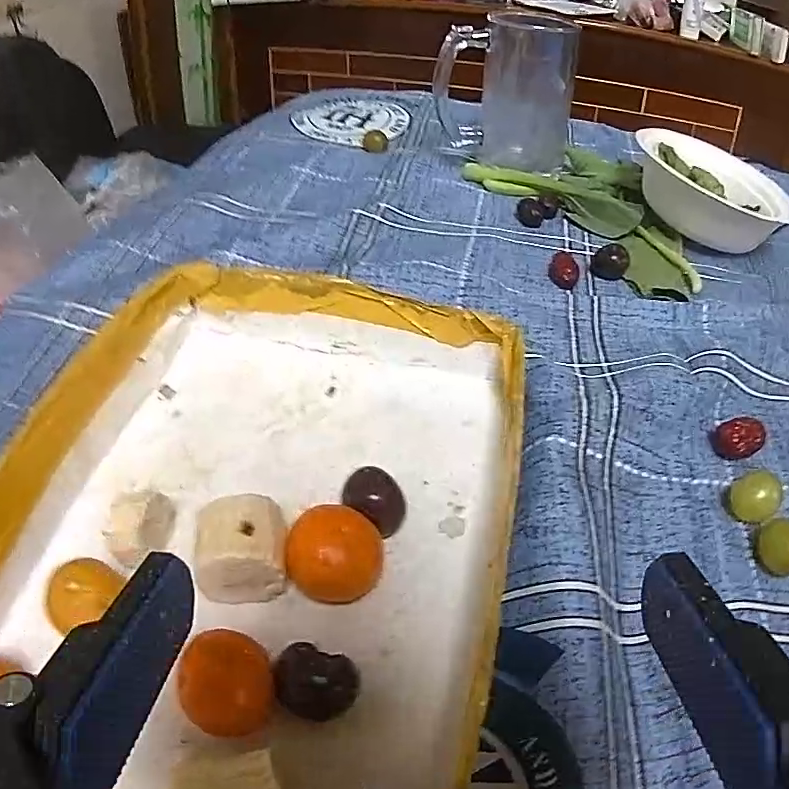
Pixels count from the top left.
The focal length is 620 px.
Question: Pushing the green round fruit located at x=758, y=492 away from the orange located at x=330, y=551: right or left, camera view?
a: left
b: right
Answer: b

Question: Is the orange located at x=330, y=551's pixel column index in the image lower than the green round fruit located at x=758, y=492's?
a: yes
b: no
Answer: a

Question: If the image were cropped to keep only x >= width / 2, would the white bowl located at x=735, y=221 be cut out?
a: yes
b: no
Answer: b

